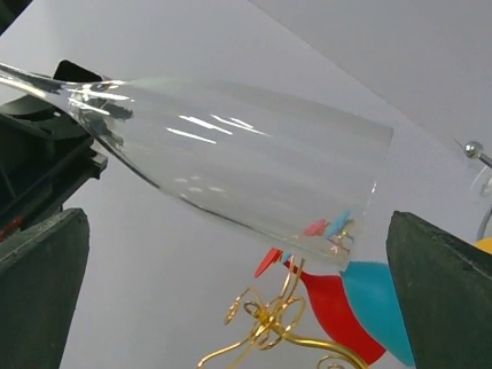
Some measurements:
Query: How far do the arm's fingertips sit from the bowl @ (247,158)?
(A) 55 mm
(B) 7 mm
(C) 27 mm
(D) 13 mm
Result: C
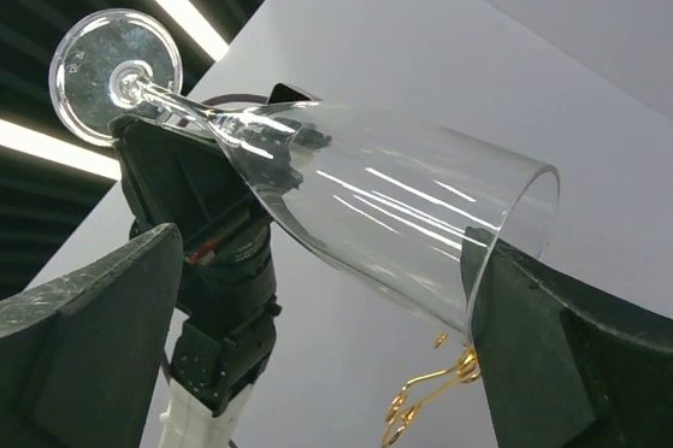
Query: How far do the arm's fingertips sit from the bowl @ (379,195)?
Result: 20 mm
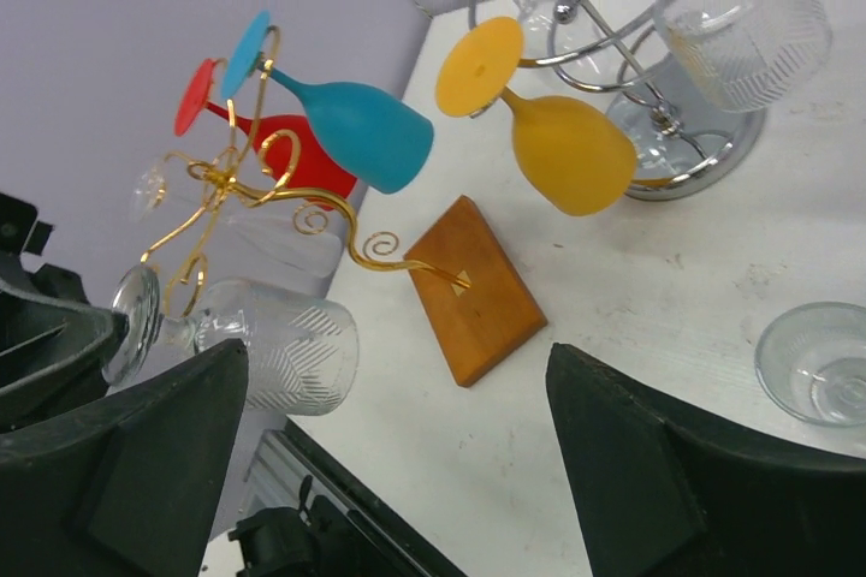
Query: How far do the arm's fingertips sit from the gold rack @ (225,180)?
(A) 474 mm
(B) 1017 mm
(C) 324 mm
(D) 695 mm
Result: C
